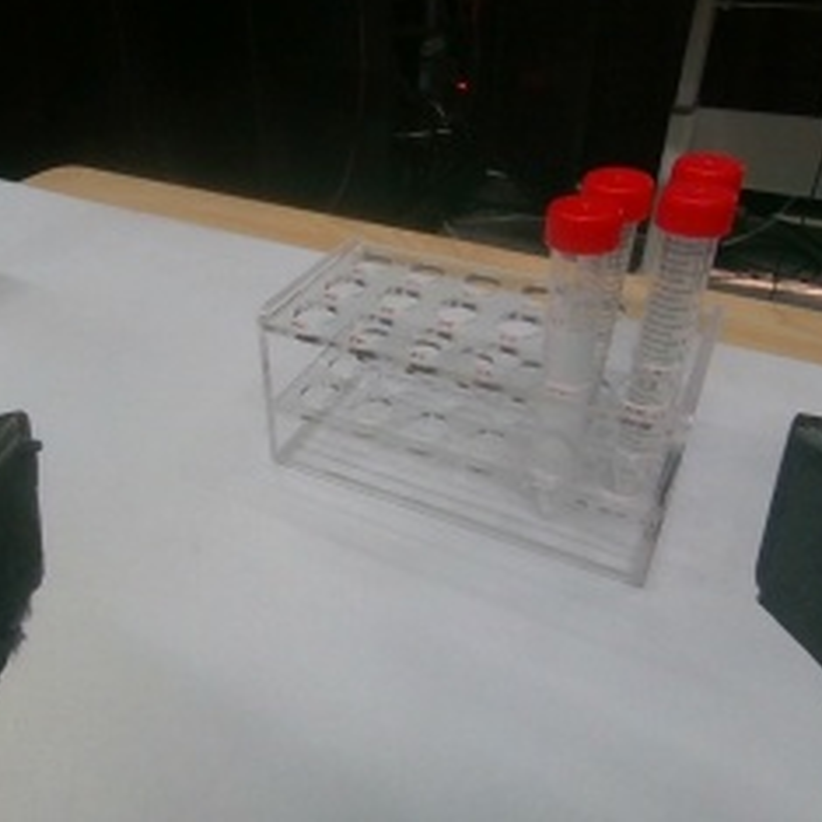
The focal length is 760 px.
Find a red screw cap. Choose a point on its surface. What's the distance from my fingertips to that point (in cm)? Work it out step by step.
Where the fingertips would meet: pixel (380, 444), depth ~ 11.2 cm
Red screw cap: pixel (694, 208), depth ~ 21.8 cm
Forward = object depth - fingertip depth = 21.8 - 11.2 = 10.6 cm
Right of the fingertips ~ 9.9 cm
Down from the fingertips ~ -6.2 cm
Straight-line distance = sqrt(forward**2 + right**2 + down**2) = sqrt(10.6**2 + 9.9**2 + (-6.2)**2) = 15.8 cm
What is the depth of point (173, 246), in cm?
52.2
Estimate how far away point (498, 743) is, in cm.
22.1
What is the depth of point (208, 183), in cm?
169.7
